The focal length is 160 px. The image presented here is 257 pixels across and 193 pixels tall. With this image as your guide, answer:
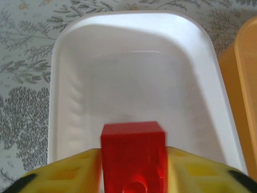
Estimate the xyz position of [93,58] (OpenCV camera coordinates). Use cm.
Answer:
(-4.8, -5.2, 21.5)

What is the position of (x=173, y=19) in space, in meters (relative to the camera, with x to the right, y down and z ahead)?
(0.049, -0.084, 0.174)

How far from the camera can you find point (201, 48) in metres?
0.172

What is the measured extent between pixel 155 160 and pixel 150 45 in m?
0.166

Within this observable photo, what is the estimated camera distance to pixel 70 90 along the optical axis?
179 millimetres

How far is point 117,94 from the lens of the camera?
21.1 cm

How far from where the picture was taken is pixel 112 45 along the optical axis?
208 mm

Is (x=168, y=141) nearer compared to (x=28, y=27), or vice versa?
(x=168, y=141)

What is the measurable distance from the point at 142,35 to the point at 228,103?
12.3 centimetres

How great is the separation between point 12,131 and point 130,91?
0.156 metres

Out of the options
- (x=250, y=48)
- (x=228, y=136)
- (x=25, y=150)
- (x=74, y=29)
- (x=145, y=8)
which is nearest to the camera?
(x=228, y=136)

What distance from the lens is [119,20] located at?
0.176 metres

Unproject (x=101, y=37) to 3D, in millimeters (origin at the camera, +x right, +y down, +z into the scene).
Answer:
(-33, -71, 192)

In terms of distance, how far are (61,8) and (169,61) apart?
0.187 m

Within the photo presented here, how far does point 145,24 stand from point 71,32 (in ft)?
0.269

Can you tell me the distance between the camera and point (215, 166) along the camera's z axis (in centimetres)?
6.6

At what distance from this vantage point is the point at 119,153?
80mm

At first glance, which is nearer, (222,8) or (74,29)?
(74,29)

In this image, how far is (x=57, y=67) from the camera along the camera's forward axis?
0.154 m

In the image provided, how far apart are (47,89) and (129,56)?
12.0cm

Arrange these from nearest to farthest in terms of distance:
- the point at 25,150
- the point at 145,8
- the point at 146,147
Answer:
the point at 146,147, the point at 25,150, the point at 145,8
